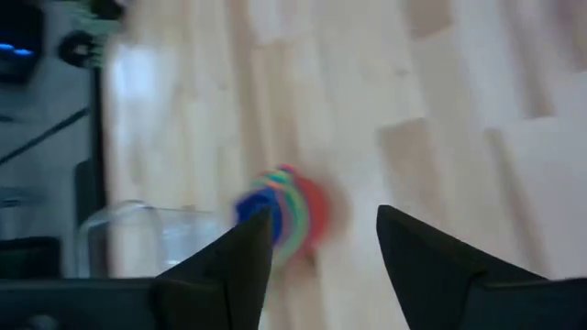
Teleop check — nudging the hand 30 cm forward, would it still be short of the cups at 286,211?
no
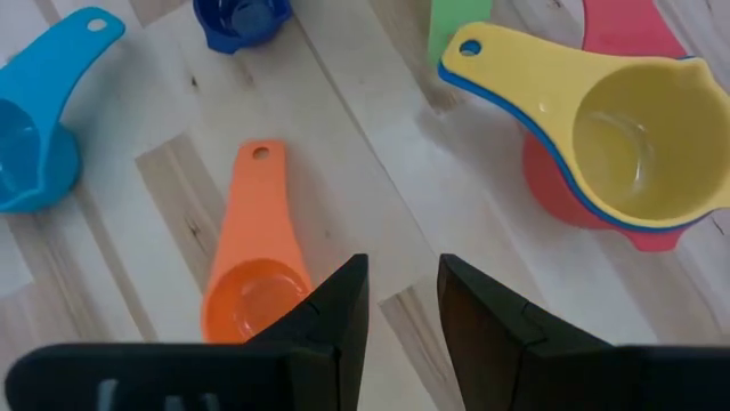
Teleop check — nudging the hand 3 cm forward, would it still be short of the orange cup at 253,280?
yes
